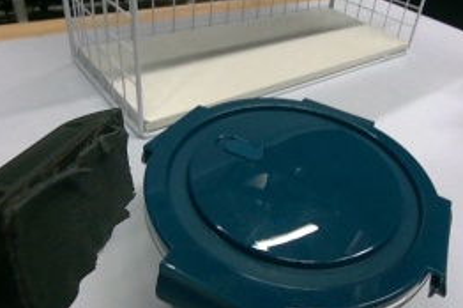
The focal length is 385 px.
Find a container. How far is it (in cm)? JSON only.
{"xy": [304, 192], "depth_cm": 18.0}
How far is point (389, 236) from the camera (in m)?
0.165
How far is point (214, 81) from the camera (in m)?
0.373
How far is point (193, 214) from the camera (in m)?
0.162
